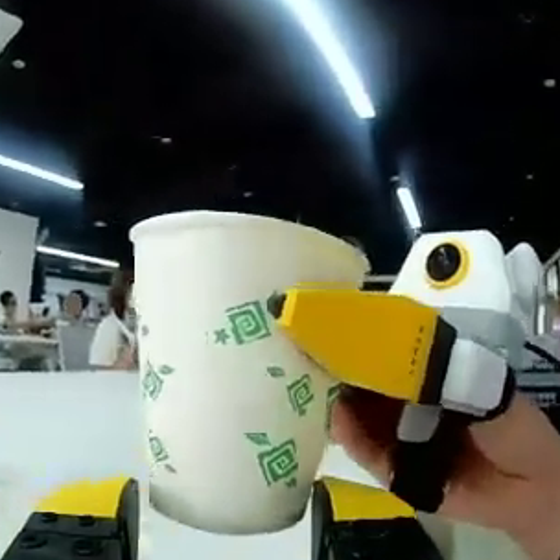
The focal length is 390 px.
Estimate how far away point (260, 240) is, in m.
0.094
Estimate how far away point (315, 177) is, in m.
3.781
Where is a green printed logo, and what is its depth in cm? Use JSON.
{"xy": [277, 459], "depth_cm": 9.7}
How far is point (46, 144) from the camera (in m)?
3.159
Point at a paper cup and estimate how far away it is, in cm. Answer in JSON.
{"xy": [234, 404], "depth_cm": 9.5}
